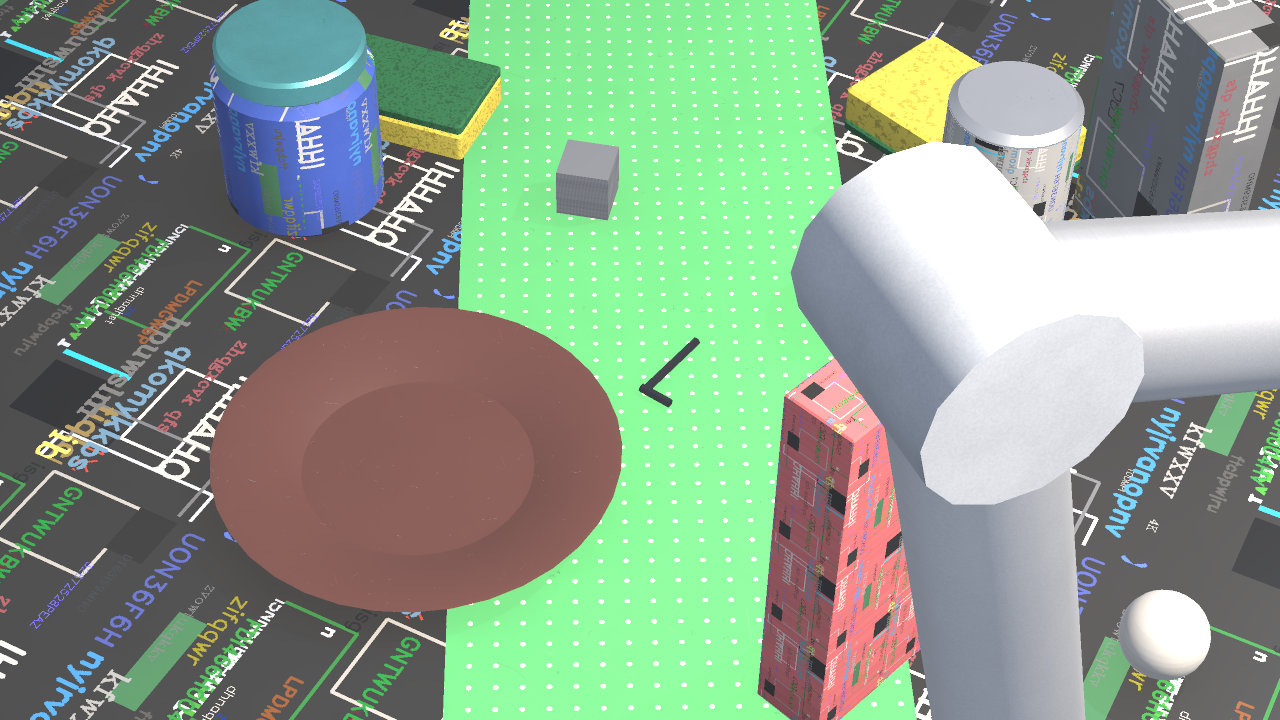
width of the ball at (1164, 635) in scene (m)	0.039
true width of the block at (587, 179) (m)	0.033
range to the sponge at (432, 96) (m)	1.252
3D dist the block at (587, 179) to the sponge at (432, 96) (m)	0.112
